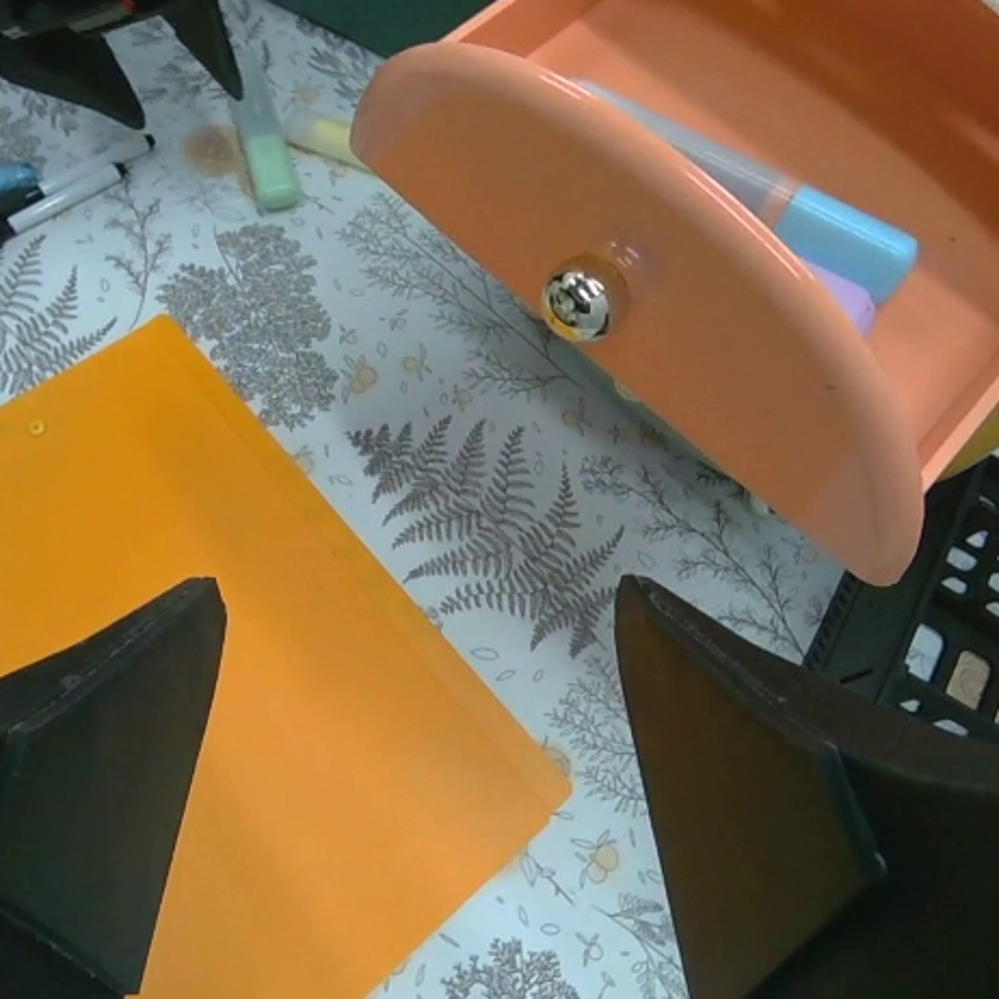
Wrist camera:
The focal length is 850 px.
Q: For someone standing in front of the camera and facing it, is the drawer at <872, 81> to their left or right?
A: left
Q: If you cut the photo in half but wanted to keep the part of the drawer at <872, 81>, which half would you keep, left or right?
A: right
